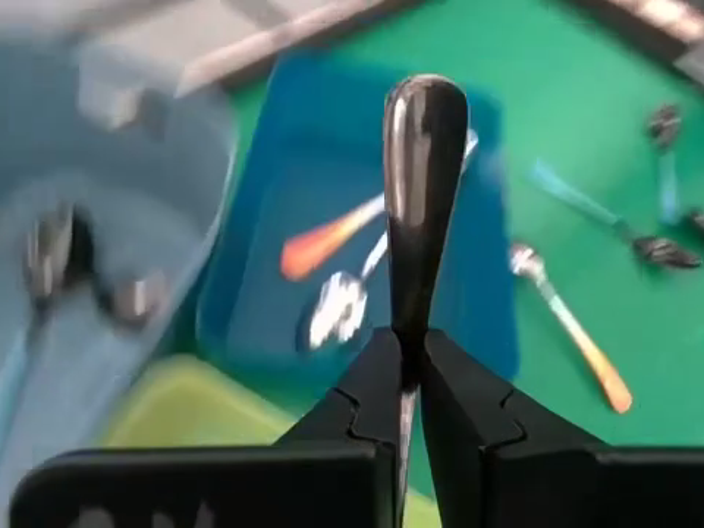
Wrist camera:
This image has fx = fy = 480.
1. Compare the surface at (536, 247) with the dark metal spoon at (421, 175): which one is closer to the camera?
dark metal spoon at (421, 175)
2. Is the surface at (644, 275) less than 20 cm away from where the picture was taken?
nope
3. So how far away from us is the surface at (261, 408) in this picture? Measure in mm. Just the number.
240
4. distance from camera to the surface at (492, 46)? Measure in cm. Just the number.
55.6
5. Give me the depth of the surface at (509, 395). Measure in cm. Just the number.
7.2
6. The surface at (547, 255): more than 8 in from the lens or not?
yep
